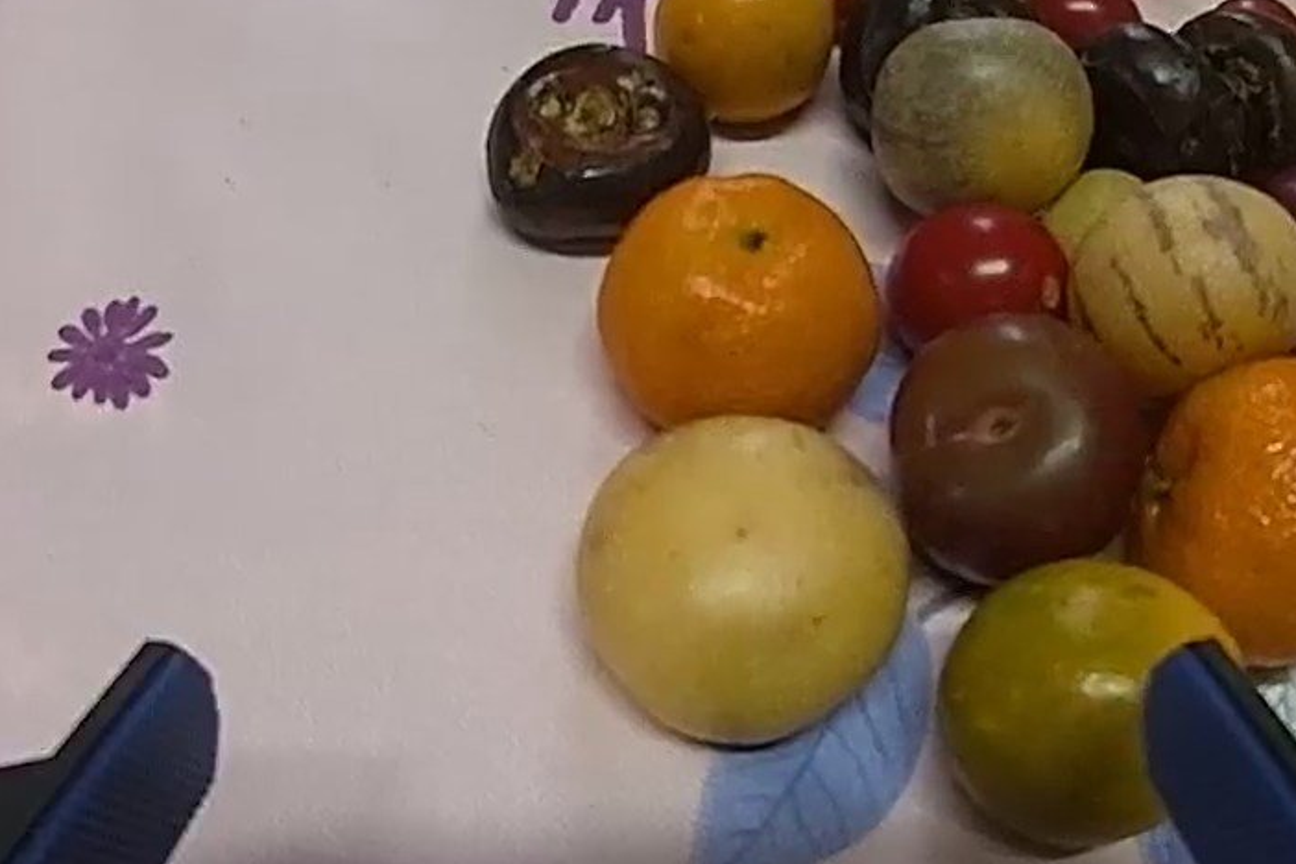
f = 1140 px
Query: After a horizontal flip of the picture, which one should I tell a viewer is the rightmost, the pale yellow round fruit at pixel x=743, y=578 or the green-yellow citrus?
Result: the pale yellow round fruit
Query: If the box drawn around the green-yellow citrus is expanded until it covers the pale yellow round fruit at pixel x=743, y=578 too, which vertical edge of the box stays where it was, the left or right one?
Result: right
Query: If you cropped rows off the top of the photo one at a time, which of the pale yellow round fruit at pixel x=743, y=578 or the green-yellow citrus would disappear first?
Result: the pale yellow round fruit
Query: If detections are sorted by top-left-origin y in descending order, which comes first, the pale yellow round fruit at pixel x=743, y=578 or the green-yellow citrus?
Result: the green-yellow citrus
